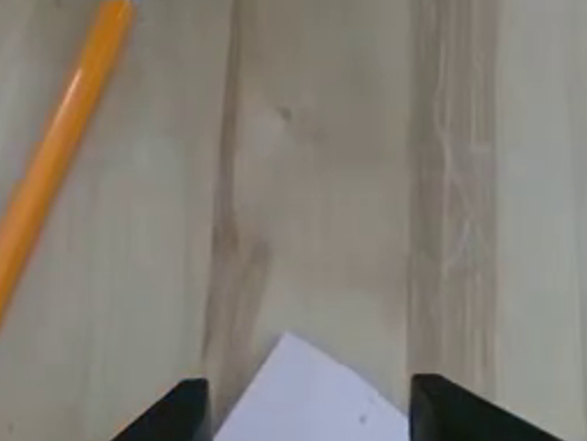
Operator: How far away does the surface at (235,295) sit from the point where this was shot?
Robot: 6.1 inches.
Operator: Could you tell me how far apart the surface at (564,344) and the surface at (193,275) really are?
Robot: 3.4 inches.
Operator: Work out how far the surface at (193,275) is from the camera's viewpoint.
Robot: 6.0 inches.
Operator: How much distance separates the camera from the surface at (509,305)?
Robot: 6.8 inches.
